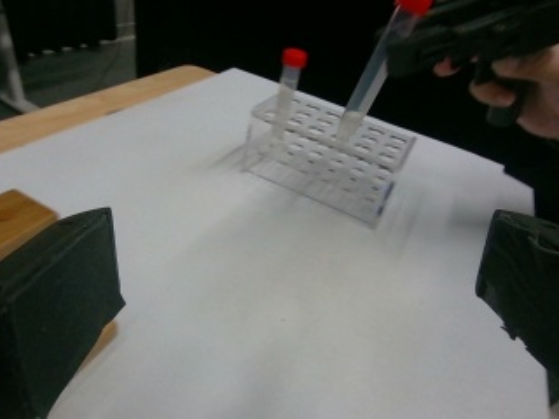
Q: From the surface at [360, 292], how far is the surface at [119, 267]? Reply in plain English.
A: Just about 19 cm.
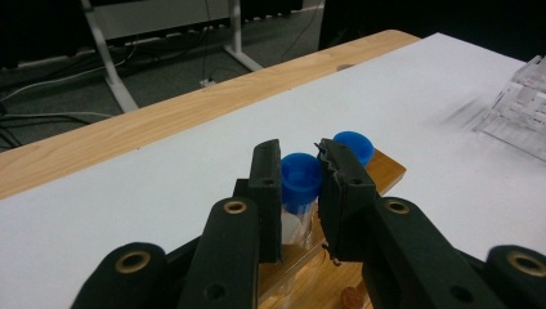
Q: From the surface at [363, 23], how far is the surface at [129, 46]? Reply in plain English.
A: Just about 141 cm.
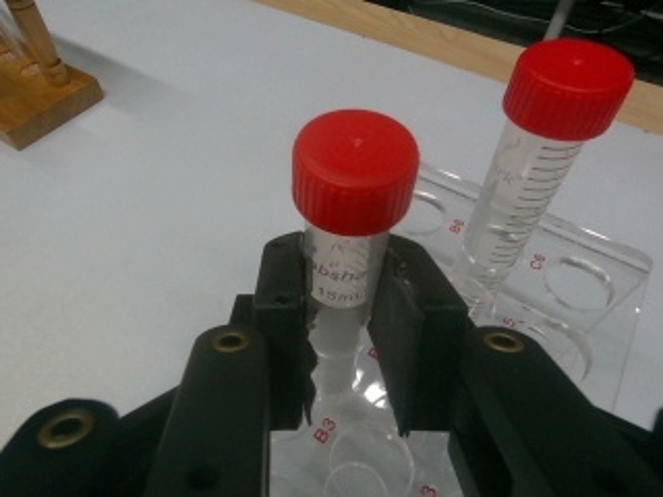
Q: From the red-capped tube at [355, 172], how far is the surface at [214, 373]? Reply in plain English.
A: Just about 3 cm.
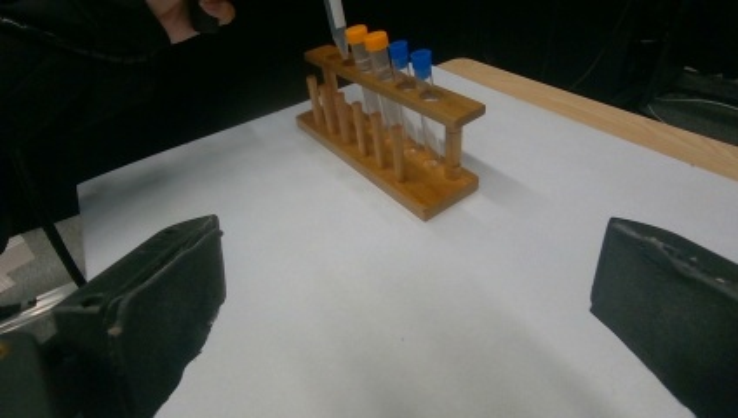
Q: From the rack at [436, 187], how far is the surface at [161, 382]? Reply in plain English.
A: Just about 30 cm.
